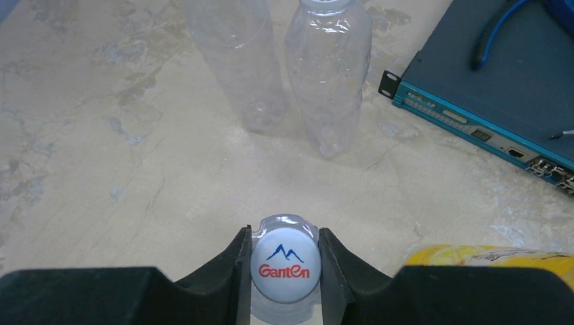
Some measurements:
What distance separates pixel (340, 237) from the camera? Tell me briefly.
302 mm or so.

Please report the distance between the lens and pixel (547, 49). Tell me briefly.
294 mm, roughly.

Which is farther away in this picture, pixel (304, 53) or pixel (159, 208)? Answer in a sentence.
Pixel (159, 208) is further.

